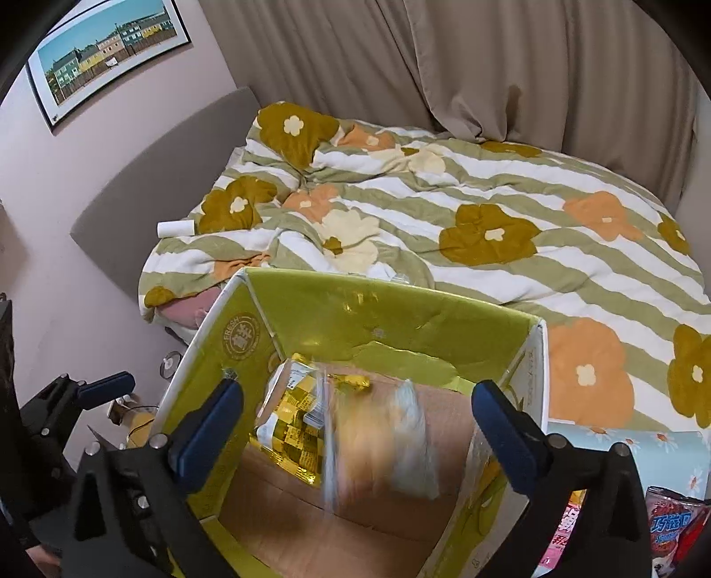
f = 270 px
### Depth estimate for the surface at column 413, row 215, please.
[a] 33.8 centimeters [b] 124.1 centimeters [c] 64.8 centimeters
c

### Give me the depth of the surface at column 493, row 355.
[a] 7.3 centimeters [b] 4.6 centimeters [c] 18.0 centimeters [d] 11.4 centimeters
c

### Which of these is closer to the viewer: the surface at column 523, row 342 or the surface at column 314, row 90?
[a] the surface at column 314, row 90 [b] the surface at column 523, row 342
b

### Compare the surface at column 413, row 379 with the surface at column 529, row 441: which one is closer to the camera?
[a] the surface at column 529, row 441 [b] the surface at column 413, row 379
a

